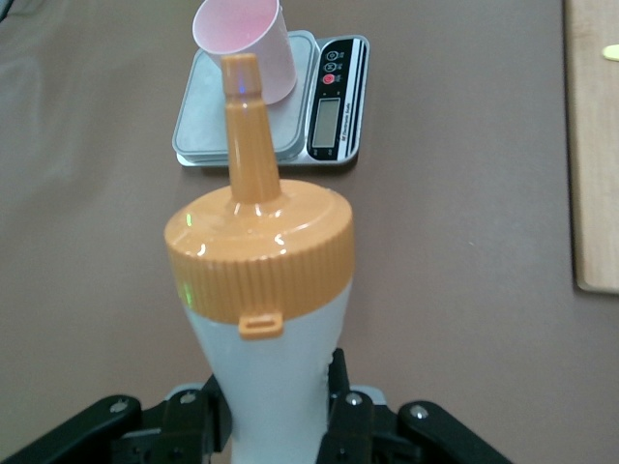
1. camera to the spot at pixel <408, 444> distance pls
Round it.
roughly 0.10 meters
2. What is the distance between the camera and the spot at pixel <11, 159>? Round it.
roughly 0.53 meters
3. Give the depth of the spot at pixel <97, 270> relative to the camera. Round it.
roughly 0.43 meters
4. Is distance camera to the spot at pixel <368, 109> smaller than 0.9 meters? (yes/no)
yes
